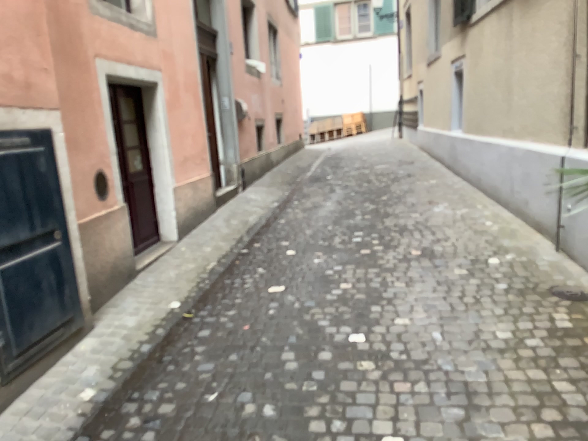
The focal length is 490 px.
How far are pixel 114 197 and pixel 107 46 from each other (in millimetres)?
1218

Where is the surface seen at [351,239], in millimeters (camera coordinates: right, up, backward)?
(635, -185, -4934)

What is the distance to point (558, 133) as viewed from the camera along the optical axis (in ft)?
13.2

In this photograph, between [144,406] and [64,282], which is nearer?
[144,406]

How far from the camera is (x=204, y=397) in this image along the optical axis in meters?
2.51

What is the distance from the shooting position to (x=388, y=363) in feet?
8.73

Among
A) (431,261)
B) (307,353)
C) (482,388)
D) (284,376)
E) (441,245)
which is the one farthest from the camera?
(441,245)

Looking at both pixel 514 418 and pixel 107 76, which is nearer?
pixel 514 418

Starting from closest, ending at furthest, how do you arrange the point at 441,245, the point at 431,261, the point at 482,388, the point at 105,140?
the point at 482,388, the point at 105,140, the point at 431,261, the point at 441,245

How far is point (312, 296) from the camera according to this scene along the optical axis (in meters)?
3.63

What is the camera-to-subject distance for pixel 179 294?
3.87m

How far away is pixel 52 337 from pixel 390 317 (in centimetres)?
209

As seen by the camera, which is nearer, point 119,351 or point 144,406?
point 144,406

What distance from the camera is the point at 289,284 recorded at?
3.89 meters

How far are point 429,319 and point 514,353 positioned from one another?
0.58 meters

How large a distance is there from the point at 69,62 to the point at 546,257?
3920 millimetres

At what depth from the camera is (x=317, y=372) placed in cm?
264

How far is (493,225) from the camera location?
4961 millimetres

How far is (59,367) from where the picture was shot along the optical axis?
282cm

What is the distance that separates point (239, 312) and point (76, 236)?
1.21 meters

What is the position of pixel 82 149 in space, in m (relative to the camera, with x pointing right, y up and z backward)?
(-1.46, 0.50, -3.43)

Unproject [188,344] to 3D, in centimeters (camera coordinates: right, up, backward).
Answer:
(-64, -78, -308)

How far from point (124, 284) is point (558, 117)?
12.7 feet
